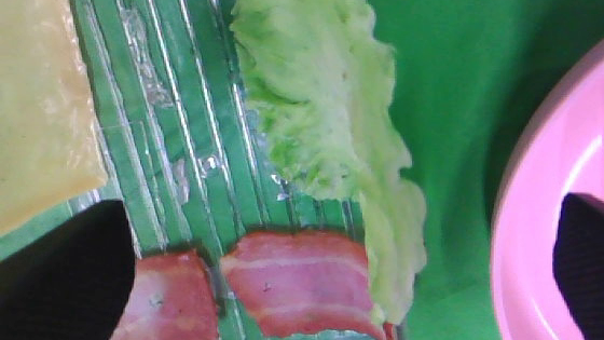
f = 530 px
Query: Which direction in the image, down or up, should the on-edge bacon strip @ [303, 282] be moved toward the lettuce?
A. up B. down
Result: A
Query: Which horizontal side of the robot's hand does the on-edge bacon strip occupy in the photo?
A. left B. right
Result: A
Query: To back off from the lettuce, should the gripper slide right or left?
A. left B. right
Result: B
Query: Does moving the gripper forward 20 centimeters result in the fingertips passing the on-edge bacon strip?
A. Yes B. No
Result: A
